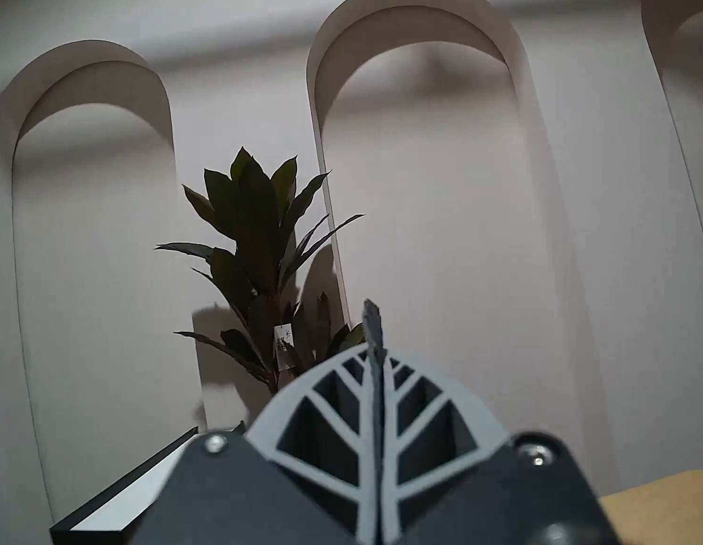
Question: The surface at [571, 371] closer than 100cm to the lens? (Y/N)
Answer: N

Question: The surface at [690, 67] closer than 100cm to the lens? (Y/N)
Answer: N

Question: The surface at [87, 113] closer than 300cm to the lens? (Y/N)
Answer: Y

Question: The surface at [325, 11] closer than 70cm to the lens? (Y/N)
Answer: N

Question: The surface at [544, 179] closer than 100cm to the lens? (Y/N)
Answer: N

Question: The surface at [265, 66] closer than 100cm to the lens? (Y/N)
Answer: N

